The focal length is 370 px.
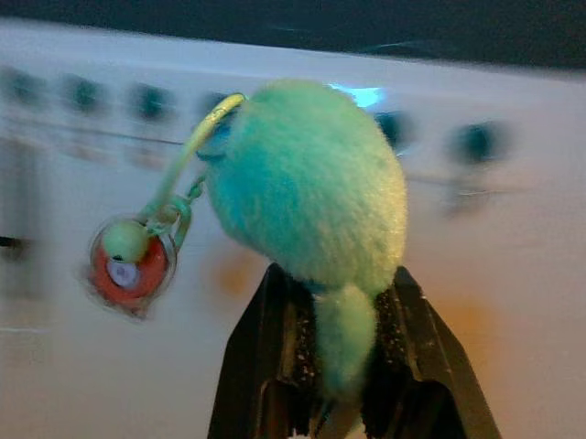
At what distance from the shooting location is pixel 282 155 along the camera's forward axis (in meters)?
0.075

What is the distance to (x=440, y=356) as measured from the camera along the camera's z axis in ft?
0.225

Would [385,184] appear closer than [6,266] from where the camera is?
Yes

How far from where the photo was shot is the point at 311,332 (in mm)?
73

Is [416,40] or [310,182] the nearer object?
[310,182]

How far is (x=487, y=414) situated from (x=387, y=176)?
0.046 meters

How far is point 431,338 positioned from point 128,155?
0.530ft

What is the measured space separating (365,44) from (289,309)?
0.434 ft

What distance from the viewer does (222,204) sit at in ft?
0.267

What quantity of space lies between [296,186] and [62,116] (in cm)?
16.7

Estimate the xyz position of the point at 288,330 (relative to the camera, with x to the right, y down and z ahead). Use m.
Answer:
(-0.001, 0.022, 0.070)

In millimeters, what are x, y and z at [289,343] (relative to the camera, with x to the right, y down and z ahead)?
(-1, 24, 69)

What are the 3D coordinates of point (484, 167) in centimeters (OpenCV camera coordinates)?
(8.0, -2.0, 15.4)

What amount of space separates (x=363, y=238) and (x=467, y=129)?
0.356 feet

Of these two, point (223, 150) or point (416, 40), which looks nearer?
point (223, 150)

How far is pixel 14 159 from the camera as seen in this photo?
0.620 ft

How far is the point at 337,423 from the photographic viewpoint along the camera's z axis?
77mm

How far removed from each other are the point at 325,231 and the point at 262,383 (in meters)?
0.029

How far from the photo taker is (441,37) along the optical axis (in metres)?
0.156

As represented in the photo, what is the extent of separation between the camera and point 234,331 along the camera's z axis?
71mm

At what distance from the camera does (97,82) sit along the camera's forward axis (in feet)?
0.592
